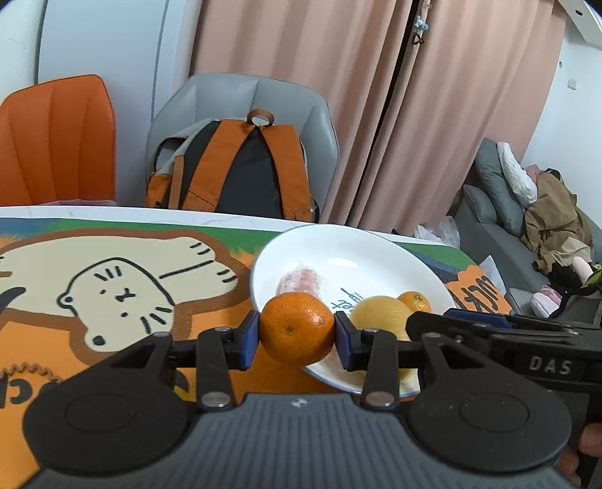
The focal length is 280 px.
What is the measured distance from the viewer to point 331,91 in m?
1.194

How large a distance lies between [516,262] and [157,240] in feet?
5.576

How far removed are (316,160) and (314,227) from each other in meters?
0.377

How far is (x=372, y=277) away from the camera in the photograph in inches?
11.89

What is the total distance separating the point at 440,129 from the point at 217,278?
1.631 meters

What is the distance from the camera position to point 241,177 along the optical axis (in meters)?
0.540

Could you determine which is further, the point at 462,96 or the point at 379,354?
the point at 462,96

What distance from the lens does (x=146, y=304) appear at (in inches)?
8.55

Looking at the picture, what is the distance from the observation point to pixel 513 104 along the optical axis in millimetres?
1349

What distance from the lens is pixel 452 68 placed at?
112.9 centimetres

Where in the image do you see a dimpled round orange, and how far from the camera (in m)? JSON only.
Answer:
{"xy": [297, 327], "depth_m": 0.129}

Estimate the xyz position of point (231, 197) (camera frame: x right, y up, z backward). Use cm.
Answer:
(-12.9, 10.3, -52.5)

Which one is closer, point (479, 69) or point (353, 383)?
point (353, 383)

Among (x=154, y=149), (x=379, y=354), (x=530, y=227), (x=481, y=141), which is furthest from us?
(x=481, y=141)

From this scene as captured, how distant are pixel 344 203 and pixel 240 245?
1348 millimetres

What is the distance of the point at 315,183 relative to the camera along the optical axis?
0.635 metres

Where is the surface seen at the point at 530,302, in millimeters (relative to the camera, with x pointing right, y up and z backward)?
(912, -204, -801)

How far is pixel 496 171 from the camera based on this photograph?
5.091 ft
